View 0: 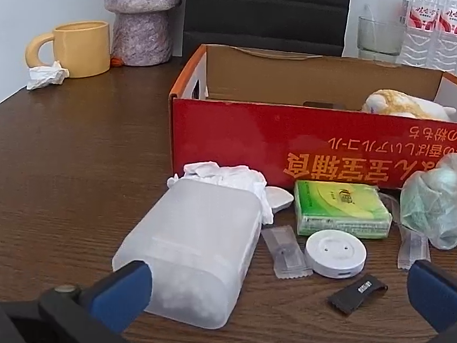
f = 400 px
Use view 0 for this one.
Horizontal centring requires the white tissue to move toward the right.
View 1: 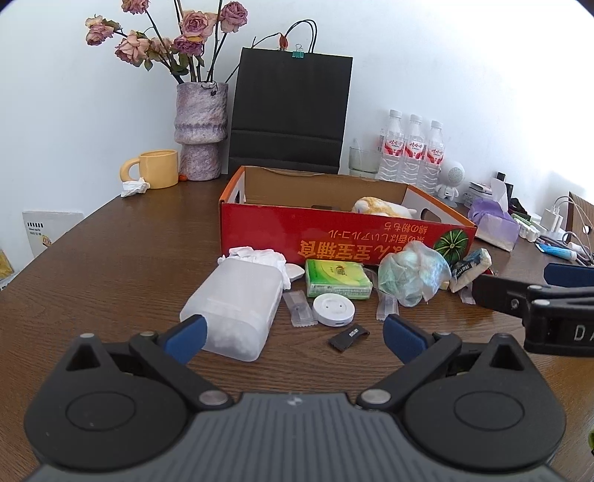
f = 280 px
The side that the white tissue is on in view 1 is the left.
